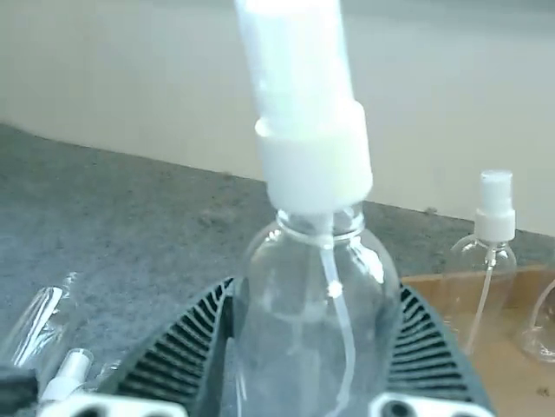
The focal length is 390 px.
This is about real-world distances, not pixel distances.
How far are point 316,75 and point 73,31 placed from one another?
563 millimetres

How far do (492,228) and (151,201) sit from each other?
36.8cm

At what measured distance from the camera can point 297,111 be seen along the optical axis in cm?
7.1

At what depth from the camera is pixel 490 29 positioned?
36.3 centimetres

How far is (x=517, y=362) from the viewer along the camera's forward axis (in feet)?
0.950

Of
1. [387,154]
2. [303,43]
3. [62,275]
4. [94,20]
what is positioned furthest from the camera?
[94,20]

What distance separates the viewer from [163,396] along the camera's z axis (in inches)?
2.97

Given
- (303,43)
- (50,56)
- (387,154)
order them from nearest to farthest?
(303,43), (387,154), (50,56)

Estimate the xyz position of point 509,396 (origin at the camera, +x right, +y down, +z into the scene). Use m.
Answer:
(0.151, 0.127, 0.266)

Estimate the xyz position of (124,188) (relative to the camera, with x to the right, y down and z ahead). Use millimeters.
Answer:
(-205, -25, 492)

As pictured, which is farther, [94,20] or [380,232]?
[94,20]

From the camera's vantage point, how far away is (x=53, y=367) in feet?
0.898

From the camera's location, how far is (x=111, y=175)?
52.4 cm

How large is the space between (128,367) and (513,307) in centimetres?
34.4

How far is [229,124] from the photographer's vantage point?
0.500 m

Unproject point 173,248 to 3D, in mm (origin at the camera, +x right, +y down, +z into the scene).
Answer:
(-114, 39, 393)

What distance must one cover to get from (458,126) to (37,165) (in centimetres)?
53.8

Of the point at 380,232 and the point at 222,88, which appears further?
the point at 222,88

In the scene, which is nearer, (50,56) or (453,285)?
(453,285)

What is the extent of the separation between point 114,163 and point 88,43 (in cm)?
15.7

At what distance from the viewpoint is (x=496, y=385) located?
0.896ft

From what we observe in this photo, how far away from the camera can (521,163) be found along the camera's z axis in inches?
16.14

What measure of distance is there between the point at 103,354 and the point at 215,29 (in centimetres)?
35.3
